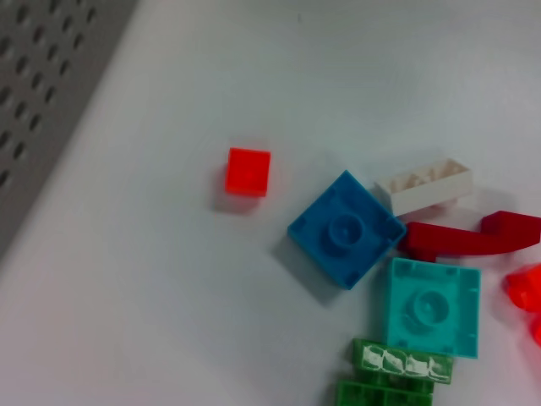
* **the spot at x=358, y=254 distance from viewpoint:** 18.7 cm.
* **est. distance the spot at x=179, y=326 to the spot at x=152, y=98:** 9.0 cm.
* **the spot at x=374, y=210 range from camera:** 18.9 cm.
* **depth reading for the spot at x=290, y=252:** 19.5 cm.
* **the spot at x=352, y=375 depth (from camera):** 18.8 cm.
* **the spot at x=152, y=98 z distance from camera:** 20.6 cm.
